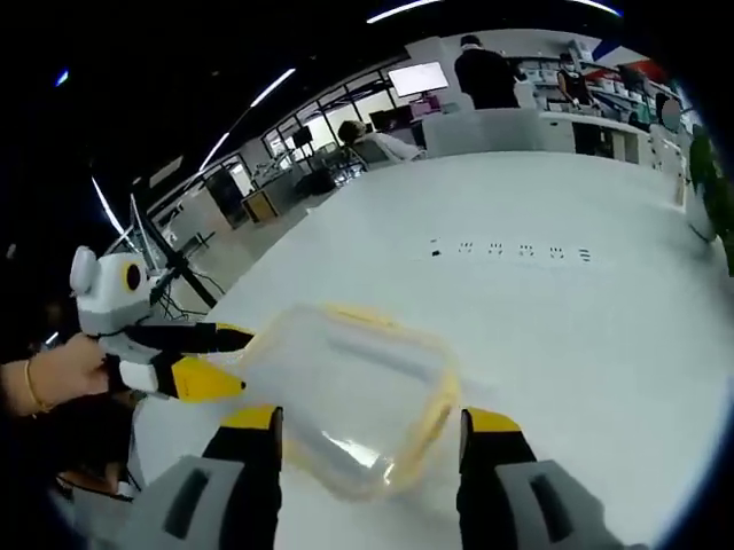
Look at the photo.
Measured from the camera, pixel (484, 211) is 14.6 inches away.
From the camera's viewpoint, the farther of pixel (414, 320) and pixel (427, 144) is pixel (427, 144).
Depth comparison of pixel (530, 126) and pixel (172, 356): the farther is pixel (530, 126).
